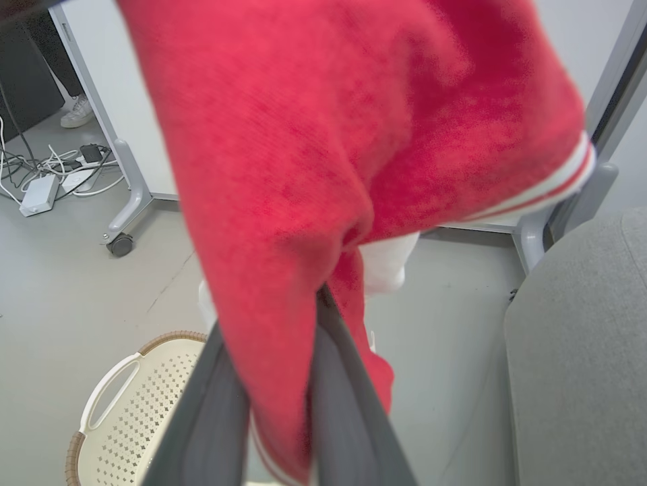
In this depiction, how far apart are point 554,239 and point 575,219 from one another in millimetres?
54

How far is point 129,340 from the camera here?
0.630 meters

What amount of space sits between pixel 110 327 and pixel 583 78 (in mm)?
970

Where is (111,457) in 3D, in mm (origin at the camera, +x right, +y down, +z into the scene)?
(-289, 295, 408)

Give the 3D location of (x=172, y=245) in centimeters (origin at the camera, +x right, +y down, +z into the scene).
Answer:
(-40.3, 0.7, 83.3)

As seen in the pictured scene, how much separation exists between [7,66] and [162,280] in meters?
1.588

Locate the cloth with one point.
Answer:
(325, 134)

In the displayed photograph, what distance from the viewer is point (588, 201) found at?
0.668m

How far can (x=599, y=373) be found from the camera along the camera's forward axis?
0.298 meters

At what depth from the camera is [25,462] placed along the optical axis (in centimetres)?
46.1

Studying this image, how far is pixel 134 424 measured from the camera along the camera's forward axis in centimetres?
45.1

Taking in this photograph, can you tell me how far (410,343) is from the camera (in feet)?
2.090

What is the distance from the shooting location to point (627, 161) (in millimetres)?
612

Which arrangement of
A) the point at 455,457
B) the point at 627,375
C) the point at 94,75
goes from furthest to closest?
the point at 94,75
the point at 455,457
the point at 627,375

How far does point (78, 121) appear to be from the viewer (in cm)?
152.7

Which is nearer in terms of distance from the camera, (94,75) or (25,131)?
(94,75)

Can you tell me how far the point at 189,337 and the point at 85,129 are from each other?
1545 mm
